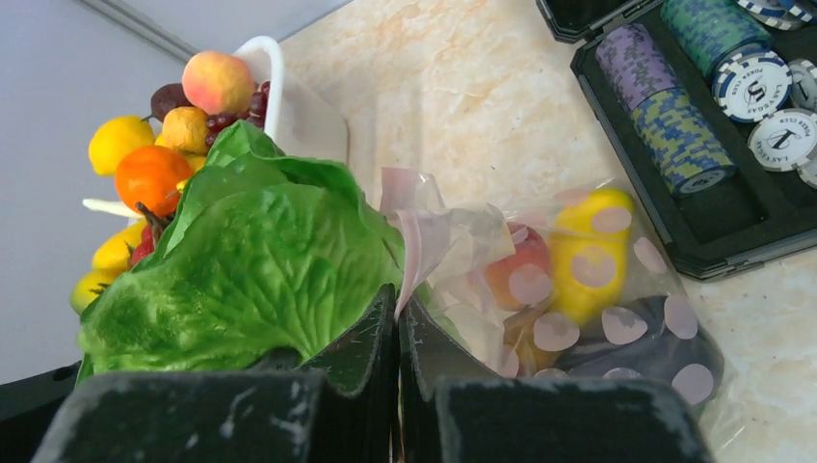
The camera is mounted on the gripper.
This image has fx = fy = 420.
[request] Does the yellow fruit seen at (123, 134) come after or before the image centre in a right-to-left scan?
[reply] After
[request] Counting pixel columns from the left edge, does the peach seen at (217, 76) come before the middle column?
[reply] Yes
